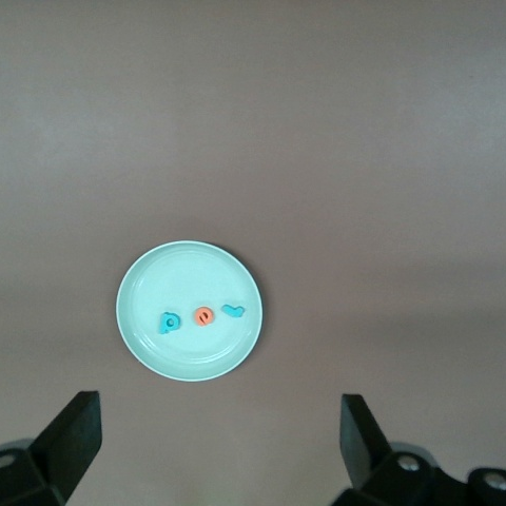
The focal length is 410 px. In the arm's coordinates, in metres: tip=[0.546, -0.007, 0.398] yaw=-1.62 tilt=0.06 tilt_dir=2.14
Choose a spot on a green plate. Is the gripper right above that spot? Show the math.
Green plate: at (175, 275)
Going straight down, the gripper lands at: (255, 253)
Gap right in the picture ≈ -0.111 m
Gap up in the picture ≈ -0.028 m
Picture right, in the arm's axes = (cos(yaw), sin(yaw)) = (cos(-1.62), sin(-1.62)) = (-0.049, -0.999)
Picture up, in the arm's axes = (-sin(yaw), cos(yaw)) = (0.999, -0.049)
Move = gap right × picture right + gap up × picture up = -0.111 × (-0.049, -0.999) + (-0.028) × (0.999, -0.049) = (-0.023, 0.112) m
Target = tip + move = (0.546, -0.007) + (-0.023, 0.112) = (0.523, 0.105) m
Length of the move = √((-0.023)² + 0.112²) = 0.114 m
Lined up (within 0.02 m)? 0.114 ≥ 0.02, so no
